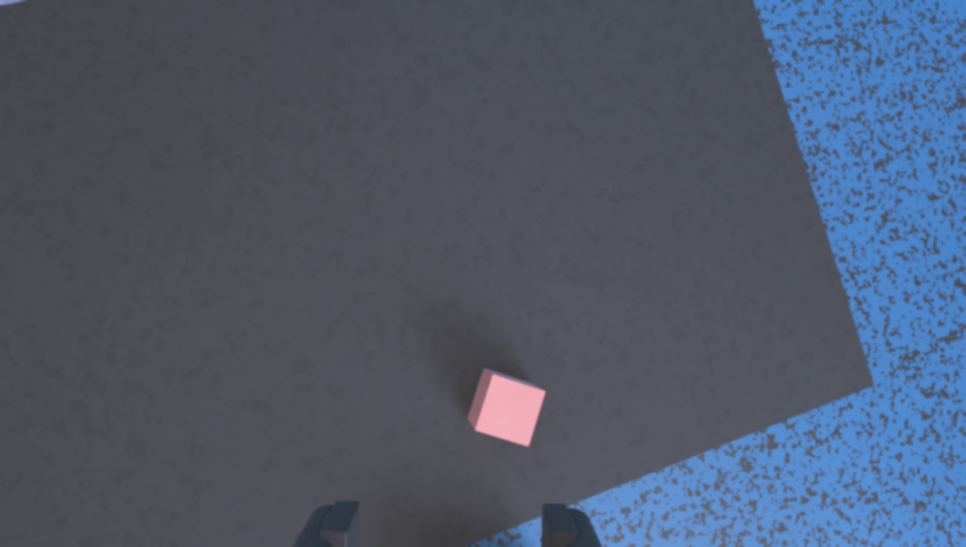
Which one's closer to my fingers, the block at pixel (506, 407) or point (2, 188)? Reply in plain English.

Looks like the block at pixel (506, 407).

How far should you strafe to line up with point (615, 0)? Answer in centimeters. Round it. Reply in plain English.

Should be 9 centimetres to the right.

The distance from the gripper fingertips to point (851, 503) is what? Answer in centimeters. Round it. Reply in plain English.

28 centimetres from the fingertips.

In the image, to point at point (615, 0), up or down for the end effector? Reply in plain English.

Up from the camera's view.

